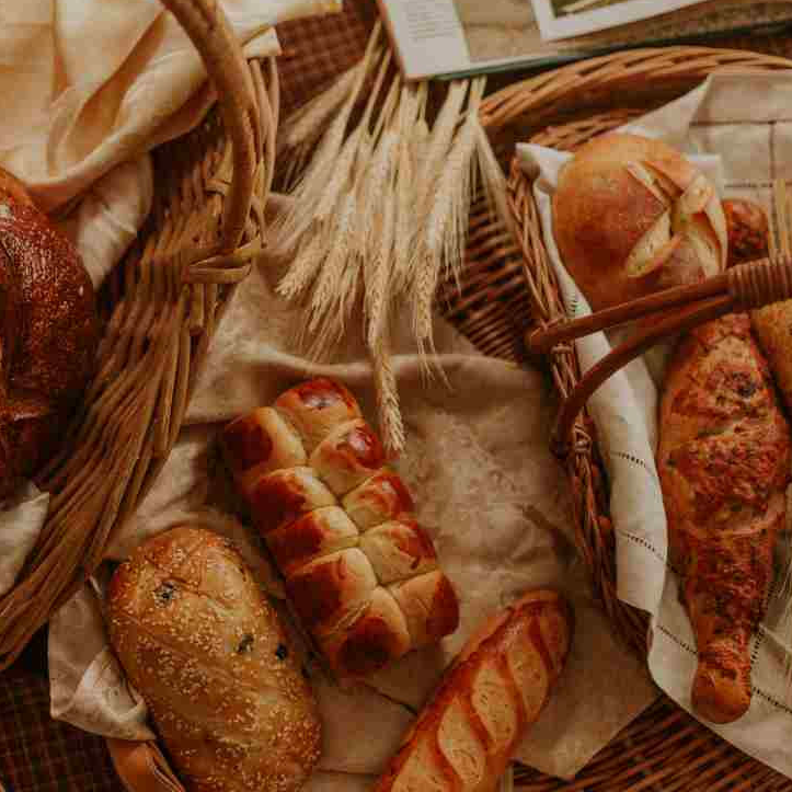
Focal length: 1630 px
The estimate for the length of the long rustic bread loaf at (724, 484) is 32 centimetres.
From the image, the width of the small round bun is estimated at 11 centimetres.
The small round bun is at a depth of 100 centimetres.
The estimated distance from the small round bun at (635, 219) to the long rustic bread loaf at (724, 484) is 17 centimetres.
